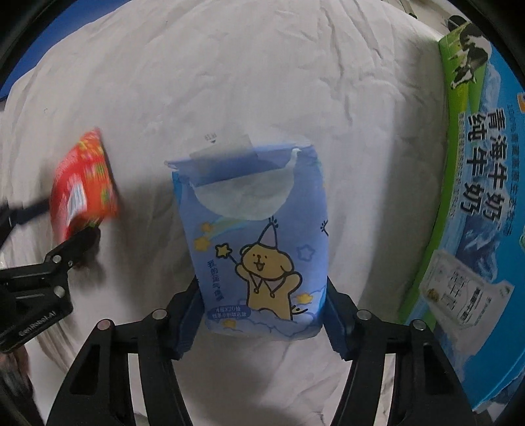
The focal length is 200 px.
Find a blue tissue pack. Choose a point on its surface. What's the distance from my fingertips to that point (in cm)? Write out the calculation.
Where the fingertips would meet: at (263, 277), depth ≈ 12.9 cm
Blue tissue pack: at (252, 209), depth ≈ 8.1 cm
Forward = object depth - fingertip depth = 8.1 - 12.9 = -4.8 cm
Right of the fingertips ≈ -0.5 cm
Down from the fingertips ≈ -4.2 cm
Distance = √(forward² + right² + down²) = √((-4.8)² + (-0.5)² + (-4.2)²) = 6.4 cm
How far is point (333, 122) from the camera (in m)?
0.111
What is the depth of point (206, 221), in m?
0.084
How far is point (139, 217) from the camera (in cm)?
13.0
